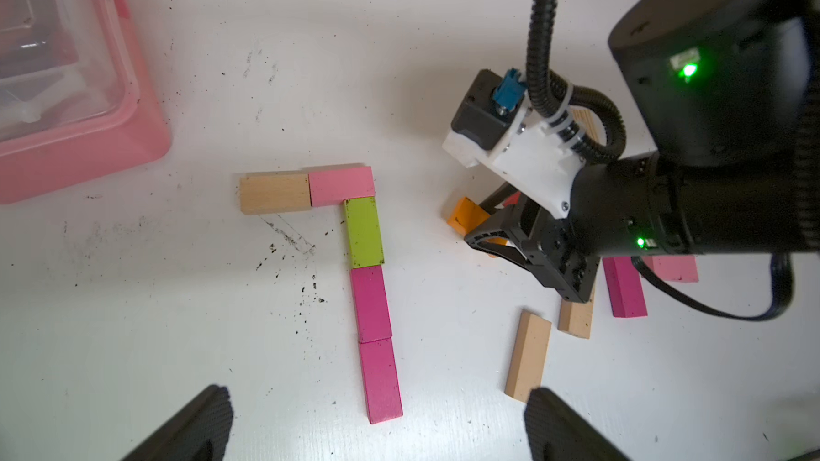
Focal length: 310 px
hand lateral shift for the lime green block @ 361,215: 1.7 cm to the left
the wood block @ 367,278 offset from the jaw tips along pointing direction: 16.2 cm
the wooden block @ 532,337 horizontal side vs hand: right
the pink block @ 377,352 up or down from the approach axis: down
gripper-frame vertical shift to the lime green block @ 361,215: 2.8 cm down
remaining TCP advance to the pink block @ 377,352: 12.5 cm
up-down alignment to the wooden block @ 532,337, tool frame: 12.8 cm down
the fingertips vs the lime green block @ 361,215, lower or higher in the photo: lower
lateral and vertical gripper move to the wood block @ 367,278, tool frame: 1.1 cm to the left, then 7.2 cm down
